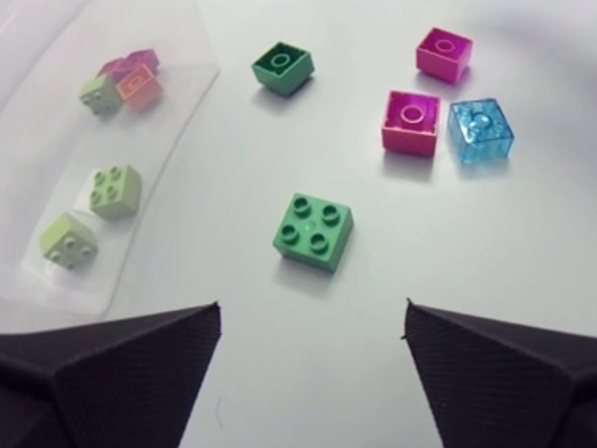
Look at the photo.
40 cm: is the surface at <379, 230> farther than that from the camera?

No.

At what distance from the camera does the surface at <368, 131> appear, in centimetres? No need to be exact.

22 cm.

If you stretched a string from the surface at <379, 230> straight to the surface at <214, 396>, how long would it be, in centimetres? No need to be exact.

13 cm.

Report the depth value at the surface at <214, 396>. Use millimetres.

176 mm.

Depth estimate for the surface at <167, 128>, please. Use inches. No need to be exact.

10 in.

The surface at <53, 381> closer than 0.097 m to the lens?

Yes.

